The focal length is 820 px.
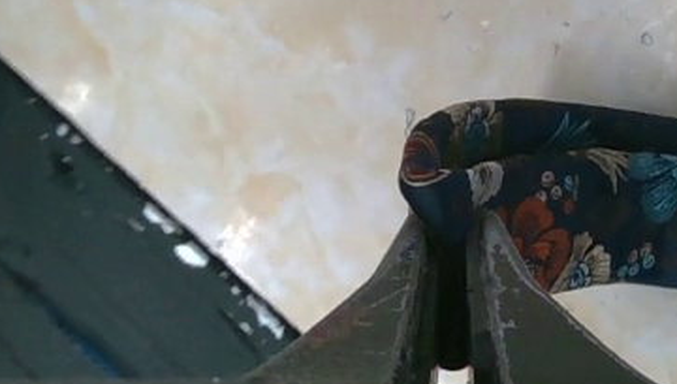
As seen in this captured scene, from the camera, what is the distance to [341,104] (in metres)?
0.23

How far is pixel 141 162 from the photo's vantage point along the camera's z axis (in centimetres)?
27.8

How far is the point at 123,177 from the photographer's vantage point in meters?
0.28

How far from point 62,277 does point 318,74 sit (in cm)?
13.0

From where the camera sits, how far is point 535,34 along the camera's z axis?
0.20 m

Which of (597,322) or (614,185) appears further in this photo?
(597,322)

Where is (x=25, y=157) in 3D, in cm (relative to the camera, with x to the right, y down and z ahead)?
(-10.7, -1.3, 30.5)

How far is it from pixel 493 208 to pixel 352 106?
0.09 metres

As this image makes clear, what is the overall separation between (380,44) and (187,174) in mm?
83

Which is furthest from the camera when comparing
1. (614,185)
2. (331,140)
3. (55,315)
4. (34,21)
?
(55,315)

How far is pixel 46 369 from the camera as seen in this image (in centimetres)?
31.5

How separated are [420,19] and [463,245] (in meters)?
0.10

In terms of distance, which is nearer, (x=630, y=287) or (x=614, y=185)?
(x=614, y=185)

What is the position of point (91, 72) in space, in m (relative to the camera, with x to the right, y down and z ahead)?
(-0.079, -0.040, 0.280)

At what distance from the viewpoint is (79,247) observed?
0.981 feet

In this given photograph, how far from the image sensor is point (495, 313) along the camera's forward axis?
96mm

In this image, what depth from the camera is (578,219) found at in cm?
16.8

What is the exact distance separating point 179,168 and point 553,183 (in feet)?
0.47

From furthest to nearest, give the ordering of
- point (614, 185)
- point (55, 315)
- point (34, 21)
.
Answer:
point (55, 315)
point (34, 21)
point (614, 185)

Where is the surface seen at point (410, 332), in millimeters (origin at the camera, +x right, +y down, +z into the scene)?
(8, 15, 92)

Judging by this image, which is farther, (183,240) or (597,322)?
(183,240)

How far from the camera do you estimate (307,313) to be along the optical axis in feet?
0.84

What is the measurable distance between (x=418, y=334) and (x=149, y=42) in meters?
0.19
